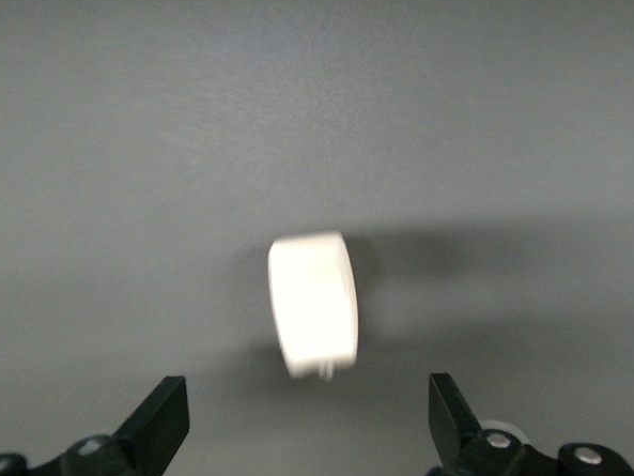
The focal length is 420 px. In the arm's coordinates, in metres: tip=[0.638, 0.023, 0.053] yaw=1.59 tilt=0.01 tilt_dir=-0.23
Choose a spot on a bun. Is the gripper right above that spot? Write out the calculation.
Bun: at (312, 304)
Spot straight below the gripper: (317, 347)
Offset right in the picture ≈ 0.001 m
Offset up in the picture ≈ 0.034 m
Picture right, in the arm's axes = (cos(yaw), sin(yaw)) = (cos(1.59), sin(1.59)) = (-0.019, 1.000)
Picture up, in the arm's axes = (-sin(yaw), cos(yaw)) = (-1.000, -0.019)
Move = offset right · picture right + offset up · picture up = 0.001 · (-0.019, 1.000) + 0.034 · (-1.000, -0.019) = (-0.034, 0.000) m
Goal = tip + move = (0.638, 0.023) + (-0.034, 0.000) = (0.604, 0.023) m
Length of the move = √((-0.034)² + 0.000²) = 0.034 m
Lined up (within 0.02 m)? 0.034 ≥ 0.02, so no
